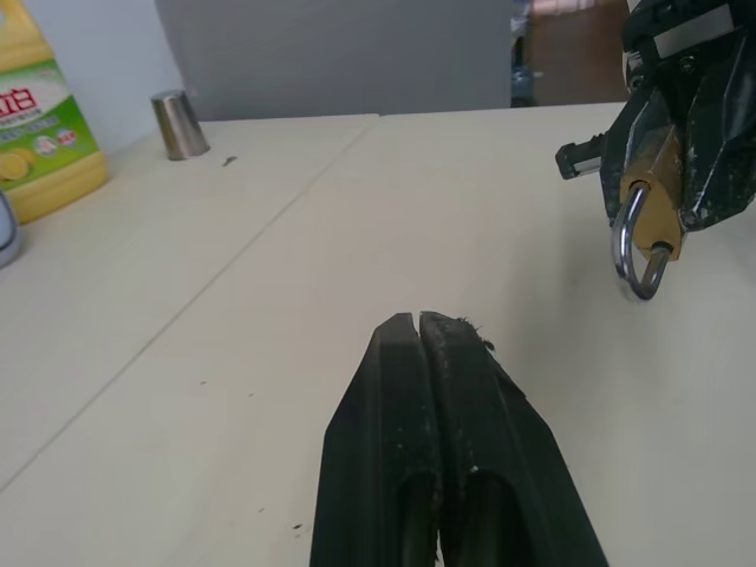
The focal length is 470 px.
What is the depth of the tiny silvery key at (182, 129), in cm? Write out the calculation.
True span ≈ 7.9 cm
Opposite edges: (170, 89), (190, 156)
Span in the image = sqrt((190 - 170)^2 + (156 - 89)^2) = 70 px
Depth = focal length * true span / span in the image = 470 * 7.9 / 70 = 53.0 cm
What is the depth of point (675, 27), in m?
0.133
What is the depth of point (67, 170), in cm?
49.3
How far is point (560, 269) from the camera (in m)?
0.290
